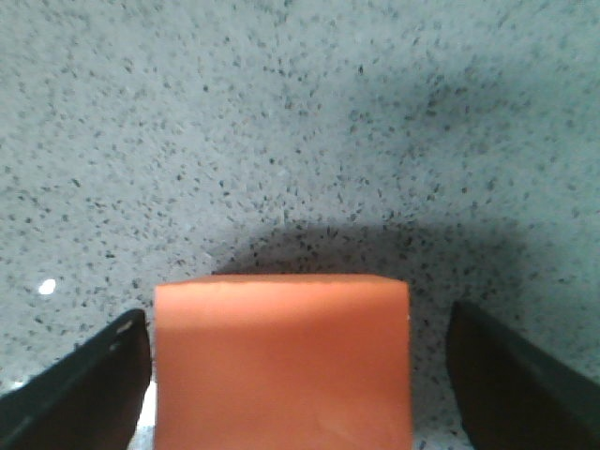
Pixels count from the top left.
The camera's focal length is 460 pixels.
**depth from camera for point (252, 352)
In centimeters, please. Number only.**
10.7

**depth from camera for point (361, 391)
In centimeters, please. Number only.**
10.6

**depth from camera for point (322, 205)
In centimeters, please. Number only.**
17.3

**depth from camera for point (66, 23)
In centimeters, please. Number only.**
18.3

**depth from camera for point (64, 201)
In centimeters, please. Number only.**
17.4

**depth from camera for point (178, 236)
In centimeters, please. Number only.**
17.2

